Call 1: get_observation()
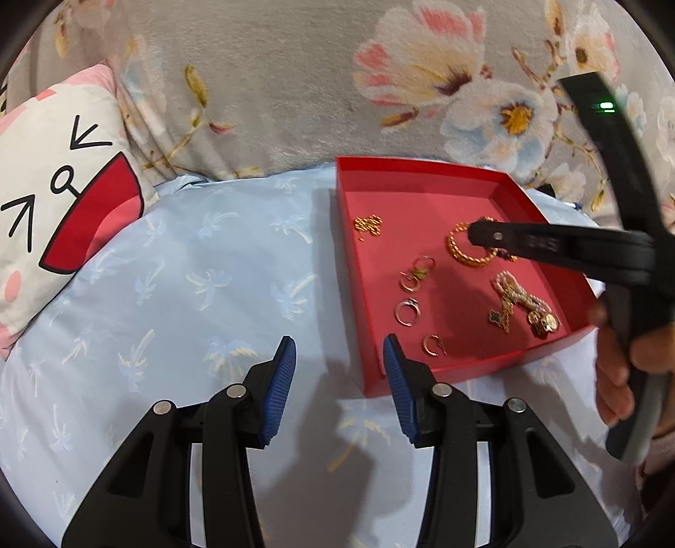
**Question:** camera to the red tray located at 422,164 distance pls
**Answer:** 0.283 metres

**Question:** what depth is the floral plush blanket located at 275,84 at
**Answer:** 0.267 metres

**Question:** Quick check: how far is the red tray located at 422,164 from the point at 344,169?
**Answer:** 0.095 metres

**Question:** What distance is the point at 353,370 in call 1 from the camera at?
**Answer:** 0.171 metres

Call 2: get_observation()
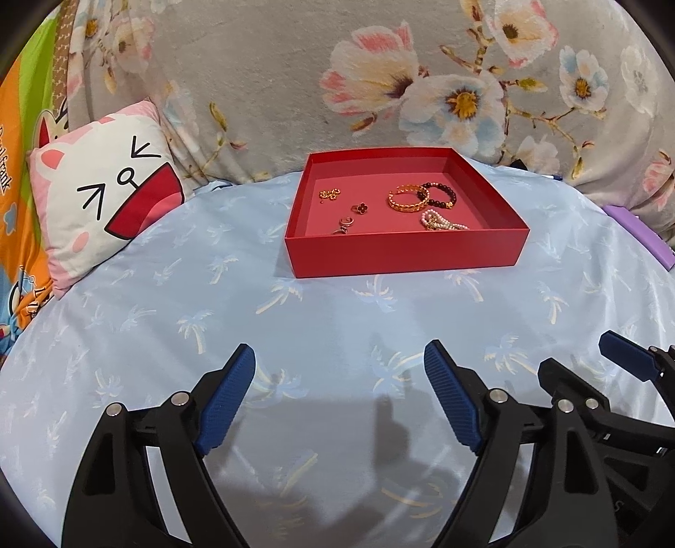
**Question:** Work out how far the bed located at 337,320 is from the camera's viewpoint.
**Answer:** 0.203 metres

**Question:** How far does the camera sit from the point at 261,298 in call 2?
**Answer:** 0.231 metres

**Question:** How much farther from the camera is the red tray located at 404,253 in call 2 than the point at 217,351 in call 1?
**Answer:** 0.057 metres

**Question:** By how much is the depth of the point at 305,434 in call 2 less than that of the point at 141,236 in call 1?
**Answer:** 0.113 metres

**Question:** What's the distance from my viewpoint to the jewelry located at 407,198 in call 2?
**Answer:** 0.347 metres

